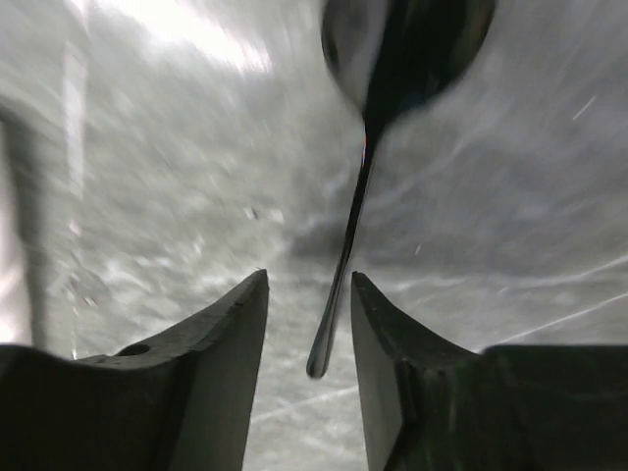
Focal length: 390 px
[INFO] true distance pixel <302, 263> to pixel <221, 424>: 9 cm
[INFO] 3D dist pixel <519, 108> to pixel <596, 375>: 10 cm
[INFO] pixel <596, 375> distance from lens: 3 cm
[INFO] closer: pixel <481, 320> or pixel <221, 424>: pixel <221, 424>
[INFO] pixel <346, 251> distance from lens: 16 cm
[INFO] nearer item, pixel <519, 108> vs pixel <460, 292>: pixel <519, 108>
